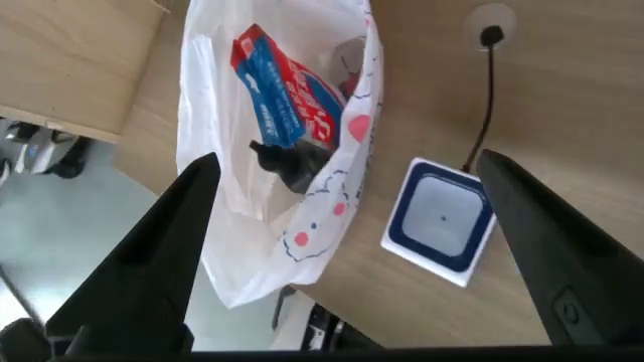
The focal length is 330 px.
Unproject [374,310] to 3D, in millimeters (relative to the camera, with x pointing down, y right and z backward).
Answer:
(158, 64, -397)

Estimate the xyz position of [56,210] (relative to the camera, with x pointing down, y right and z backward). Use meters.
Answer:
(0.192, -1.659, -2.036)

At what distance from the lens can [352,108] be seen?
0.324 metres

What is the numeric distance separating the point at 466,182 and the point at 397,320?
7.21 inches

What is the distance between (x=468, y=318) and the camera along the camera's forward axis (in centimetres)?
35.4

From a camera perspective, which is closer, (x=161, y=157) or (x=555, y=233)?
(x=555, y=233)

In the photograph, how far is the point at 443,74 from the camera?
1.319ft

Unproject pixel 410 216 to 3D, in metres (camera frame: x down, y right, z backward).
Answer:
(0.037, 0.090, -0.334)

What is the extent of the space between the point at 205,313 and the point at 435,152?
1434mm

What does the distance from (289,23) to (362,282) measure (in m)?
0.325

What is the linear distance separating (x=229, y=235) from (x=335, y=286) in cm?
15.2

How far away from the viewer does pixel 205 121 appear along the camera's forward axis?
0.346m

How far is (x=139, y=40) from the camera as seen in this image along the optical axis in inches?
24.60

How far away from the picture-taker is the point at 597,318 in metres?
0.068

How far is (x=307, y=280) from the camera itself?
38.6 cm

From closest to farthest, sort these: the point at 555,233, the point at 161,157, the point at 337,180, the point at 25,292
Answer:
the point at 555,233 < the point at 337,180 < the point at 161,157 < the point at 25,292

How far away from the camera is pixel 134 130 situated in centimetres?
62.5

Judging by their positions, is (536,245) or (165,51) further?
(165,51)

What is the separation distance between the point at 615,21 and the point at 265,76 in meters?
0.359

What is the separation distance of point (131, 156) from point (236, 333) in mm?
1062

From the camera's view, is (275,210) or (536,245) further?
(275,210)

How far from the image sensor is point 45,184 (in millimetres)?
2139

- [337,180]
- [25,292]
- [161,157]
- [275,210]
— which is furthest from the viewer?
[25,292]
